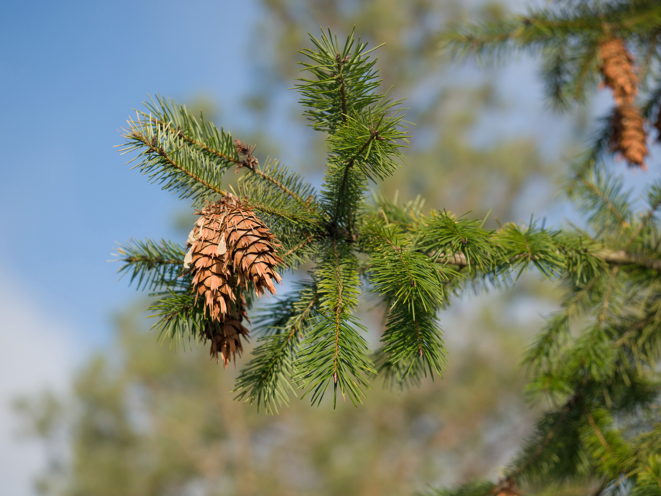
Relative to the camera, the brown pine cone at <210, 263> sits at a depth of 34.0cm.
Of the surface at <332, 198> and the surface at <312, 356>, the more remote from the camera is the surface at <332, 198>.
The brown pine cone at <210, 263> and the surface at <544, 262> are 22.0cm apart.
